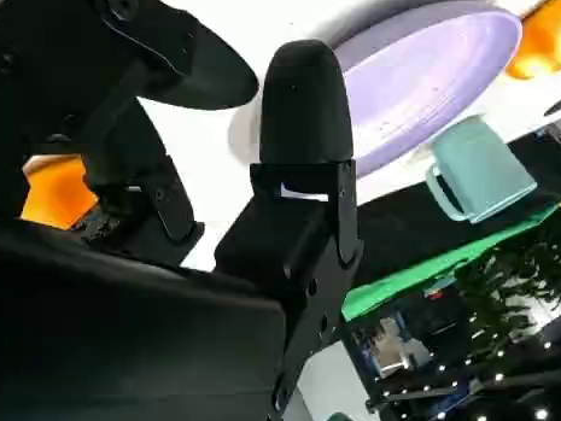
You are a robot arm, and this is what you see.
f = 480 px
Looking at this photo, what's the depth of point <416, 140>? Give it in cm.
about 39.0 centimetres
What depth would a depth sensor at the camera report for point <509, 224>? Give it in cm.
about 102.6 centimetres
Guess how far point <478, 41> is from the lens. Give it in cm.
about 30.6 centimetres
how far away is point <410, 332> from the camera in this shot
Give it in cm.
about 364.1 centimetres
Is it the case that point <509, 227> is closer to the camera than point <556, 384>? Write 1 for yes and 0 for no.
1
